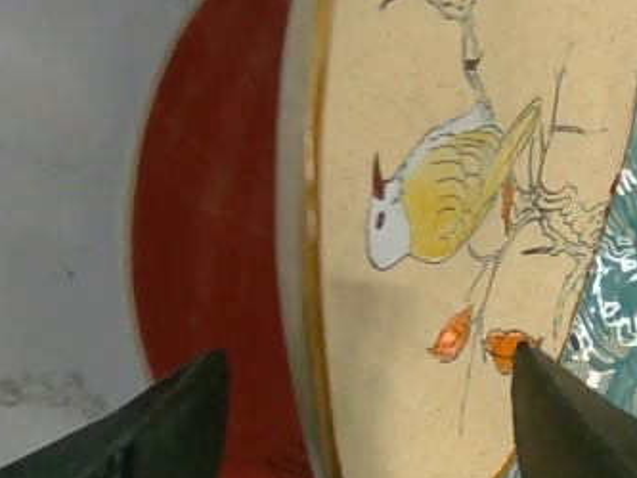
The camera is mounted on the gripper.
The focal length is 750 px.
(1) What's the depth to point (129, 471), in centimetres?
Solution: Approx. 9.0 centimetres.
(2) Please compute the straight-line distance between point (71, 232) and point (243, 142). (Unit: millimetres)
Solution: Approx. 51 millimetres.
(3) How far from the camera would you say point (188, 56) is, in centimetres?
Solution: Approx. 19.3 centimetres.
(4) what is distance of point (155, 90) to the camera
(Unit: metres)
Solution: Approx. 0.187 metres.
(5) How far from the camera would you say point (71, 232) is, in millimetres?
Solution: Approx. 204 millimetres.
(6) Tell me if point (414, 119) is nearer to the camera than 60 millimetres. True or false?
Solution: False.
